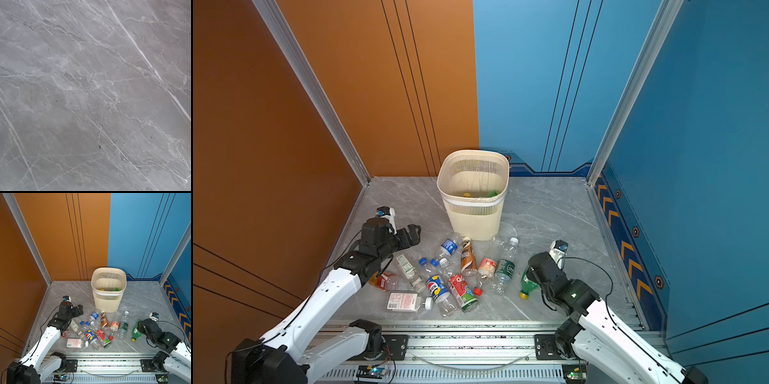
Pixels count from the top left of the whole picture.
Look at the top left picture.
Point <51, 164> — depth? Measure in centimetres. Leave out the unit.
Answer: 26.7
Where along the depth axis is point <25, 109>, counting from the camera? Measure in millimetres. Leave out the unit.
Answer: 298
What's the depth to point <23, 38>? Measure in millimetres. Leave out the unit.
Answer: 350
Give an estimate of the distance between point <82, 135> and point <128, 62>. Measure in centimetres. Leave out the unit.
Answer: 13.1
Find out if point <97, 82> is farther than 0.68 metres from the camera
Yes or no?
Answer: No.
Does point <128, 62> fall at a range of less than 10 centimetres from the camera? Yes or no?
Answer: No.
